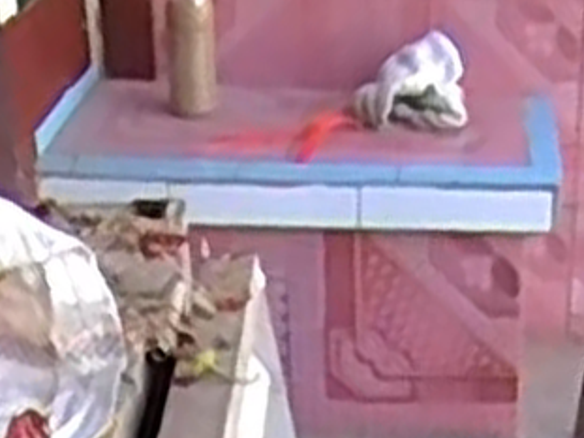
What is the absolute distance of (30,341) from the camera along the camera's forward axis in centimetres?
75.6

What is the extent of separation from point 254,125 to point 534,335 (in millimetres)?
569

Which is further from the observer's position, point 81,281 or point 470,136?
point 470,136

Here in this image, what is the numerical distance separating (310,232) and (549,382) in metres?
0.507

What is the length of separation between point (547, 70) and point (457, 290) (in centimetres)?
31.8

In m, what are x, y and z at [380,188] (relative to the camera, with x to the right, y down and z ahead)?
(0.103, -0.035, 1.675)

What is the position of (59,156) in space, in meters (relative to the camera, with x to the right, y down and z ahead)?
(-0.290, -0.077, 1.827)

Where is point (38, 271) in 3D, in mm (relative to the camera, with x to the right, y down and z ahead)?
(-129, 27, 740)

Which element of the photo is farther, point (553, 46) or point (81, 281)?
point (553, 46)

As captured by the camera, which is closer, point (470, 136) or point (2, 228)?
point (2, 228)

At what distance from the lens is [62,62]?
1.868 m

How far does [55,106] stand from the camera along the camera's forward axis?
1.846 meters

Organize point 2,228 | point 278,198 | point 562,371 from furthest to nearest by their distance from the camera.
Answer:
point 562,371 → point 278,198 → point 2,228

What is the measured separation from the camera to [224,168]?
172.6 centimetres

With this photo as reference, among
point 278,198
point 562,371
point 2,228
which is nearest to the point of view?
point 2,228

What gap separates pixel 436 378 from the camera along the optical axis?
1827 millimetres

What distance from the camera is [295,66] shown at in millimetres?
1988

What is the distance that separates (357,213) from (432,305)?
16.6cm

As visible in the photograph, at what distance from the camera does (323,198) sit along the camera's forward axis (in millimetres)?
1698

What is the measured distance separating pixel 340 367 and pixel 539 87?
433 millimetres

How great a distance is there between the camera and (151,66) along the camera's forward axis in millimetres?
1957

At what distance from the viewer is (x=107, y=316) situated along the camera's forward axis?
2.476 ft

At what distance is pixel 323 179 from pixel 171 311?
809mm
